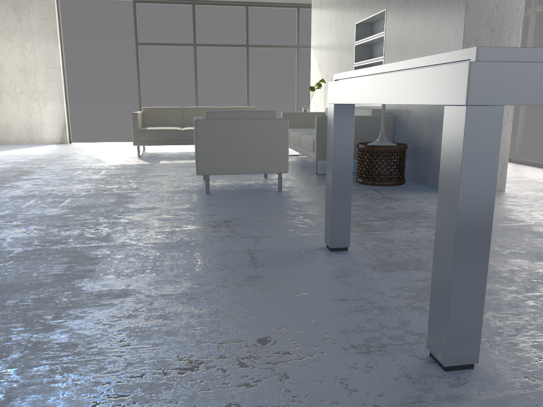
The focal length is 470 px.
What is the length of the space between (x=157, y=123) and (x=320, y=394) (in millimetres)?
6170

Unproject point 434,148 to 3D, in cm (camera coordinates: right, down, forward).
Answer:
(140, -47, 402)

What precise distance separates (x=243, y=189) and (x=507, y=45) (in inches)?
92.7

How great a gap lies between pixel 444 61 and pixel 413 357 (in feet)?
2.75

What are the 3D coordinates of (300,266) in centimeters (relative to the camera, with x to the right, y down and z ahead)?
(13, 28, 212)

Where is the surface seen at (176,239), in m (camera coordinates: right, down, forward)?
(-0.51, 0.20, 2.53)

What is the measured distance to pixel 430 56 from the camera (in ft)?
4.37

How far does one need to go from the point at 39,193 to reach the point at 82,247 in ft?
5.72

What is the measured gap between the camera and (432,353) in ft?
4.40

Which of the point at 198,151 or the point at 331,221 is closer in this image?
the point at 331,221

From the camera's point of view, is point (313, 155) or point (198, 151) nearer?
point (198, 151)

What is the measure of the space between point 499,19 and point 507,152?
103 cm

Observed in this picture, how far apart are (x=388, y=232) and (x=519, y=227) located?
0.80 m

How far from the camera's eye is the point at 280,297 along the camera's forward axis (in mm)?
1783

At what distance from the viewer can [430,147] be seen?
13.4 feet

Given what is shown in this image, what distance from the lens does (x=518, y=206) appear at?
3.33 meters

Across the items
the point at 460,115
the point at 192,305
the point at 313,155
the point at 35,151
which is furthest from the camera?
the point at 35,151

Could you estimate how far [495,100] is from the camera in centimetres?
114

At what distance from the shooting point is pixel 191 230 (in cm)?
272

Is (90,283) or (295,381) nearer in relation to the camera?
(295,381)

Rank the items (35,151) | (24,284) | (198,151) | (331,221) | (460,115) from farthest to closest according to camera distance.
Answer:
(35,151) → (198,151) → (331,221) → (24,284) → (460,115)

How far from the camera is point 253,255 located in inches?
89.7

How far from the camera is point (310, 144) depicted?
15.8 ft
